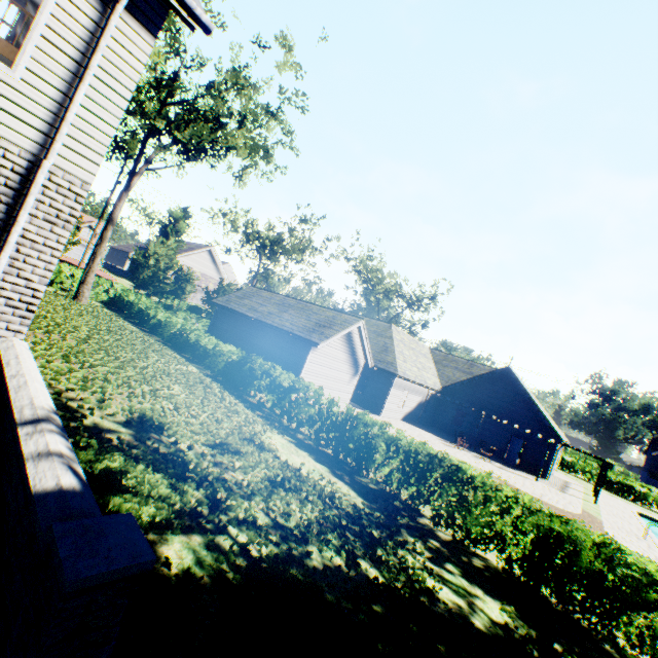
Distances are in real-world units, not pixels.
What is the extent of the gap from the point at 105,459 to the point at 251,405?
30.0 ft

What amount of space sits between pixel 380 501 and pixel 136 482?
6.98 metres

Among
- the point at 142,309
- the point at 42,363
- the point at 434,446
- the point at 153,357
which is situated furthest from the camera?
the point at 142,309

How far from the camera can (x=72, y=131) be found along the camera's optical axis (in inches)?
197

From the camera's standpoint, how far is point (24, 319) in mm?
5137

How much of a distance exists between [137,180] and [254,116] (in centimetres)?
965

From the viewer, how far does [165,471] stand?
4578 mm

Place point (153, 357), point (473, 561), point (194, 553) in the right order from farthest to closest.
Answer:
1. point (153, 357)
2. point (473, 561)
3. point (194, 553)

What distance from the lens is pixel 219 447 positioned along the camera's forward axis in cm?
703

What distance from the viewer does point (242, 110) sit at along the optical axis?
22891 mm

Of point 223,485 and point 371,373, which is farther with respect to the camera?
point 371,373

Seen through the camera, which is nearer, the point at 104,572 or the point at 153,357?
the point at 104,572

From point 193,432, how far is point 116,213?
22.3 metres

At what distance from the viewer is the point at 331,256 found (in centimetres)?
3725

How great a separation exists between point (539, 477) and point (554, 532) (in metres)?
22.5

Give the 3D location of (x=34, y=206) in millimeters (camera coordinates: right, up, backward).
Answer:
(-4386, 1829, -4898)

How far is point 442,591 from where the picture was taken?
19.6 ft

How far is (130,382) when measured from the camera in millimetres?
7488

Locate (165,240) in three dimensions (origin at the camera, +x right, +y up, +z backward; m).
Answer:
(-21.90, 11.88, -43.94)

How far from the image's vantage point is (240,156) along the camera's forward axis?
80.0 ft

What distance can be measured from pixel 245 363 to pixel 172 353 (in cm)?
388

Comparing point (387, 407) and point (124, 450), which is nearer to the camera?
point (124, 450)

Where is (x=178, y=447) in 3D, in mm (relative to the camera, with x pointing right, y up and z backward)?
(-2752, -2170, -6012)
